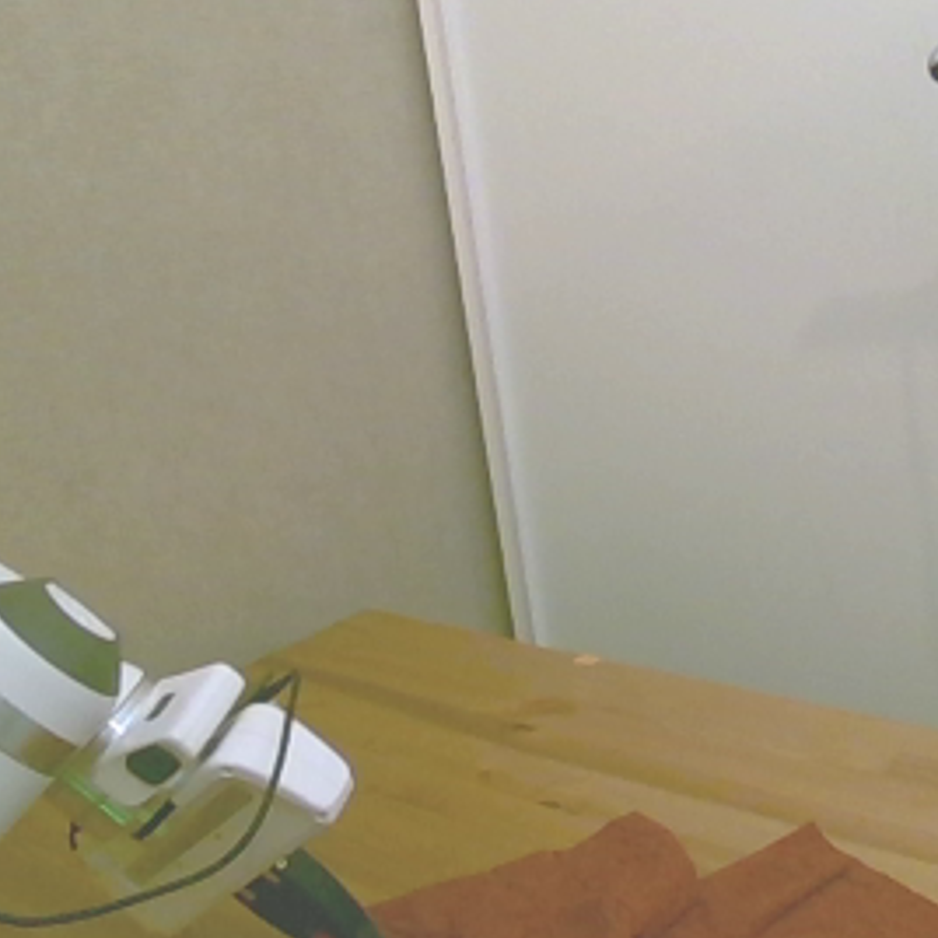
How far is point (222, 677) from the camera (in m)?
0.764
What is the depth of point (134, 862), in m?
0.825
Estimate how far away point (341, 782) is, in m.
0.760
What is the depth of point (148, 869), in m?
0.825
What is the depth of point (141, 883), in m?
0.830
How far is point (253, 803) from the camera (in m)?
0.759
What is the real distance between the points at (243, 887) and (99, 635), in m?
0.209
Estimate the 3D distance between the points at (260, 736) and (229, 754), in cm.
2.0
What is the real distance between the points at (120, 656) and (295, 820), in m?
0.134
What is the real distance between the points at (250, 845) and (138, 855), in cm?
8.8
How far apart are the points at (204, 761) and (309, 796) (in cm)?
5.9
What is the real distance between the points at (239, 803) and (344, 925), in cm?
11.1
